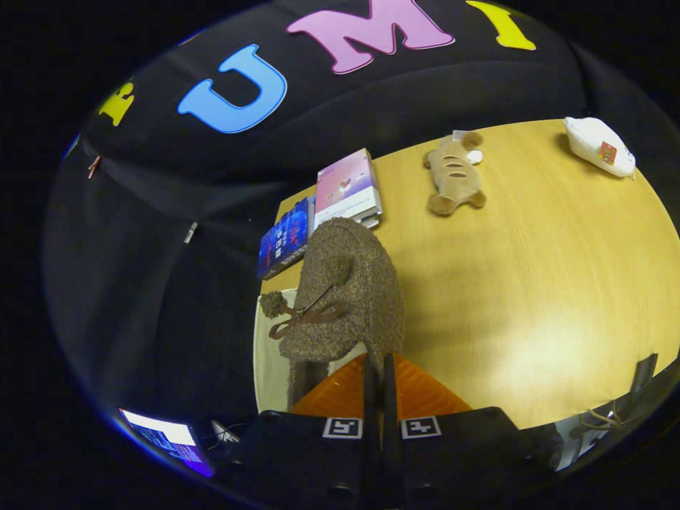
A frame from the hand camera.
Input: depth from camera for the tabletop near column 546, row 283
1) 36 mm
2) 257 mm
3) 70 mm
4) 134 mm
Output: 2
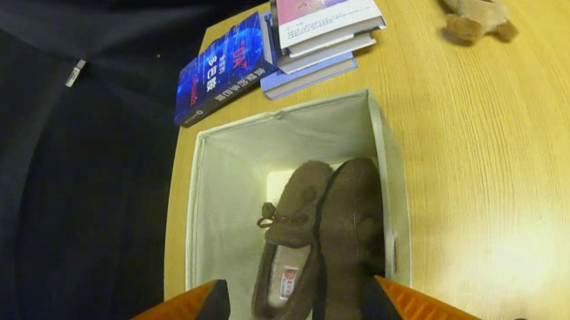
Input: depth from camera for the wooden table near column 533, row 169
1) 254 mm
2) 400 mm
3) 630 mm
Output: 1
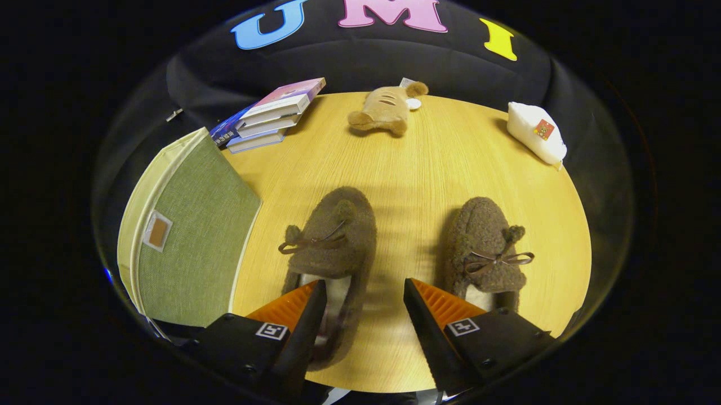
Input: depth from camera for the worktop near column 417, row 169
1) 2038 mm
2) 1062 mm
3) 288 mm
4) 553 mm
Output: 3
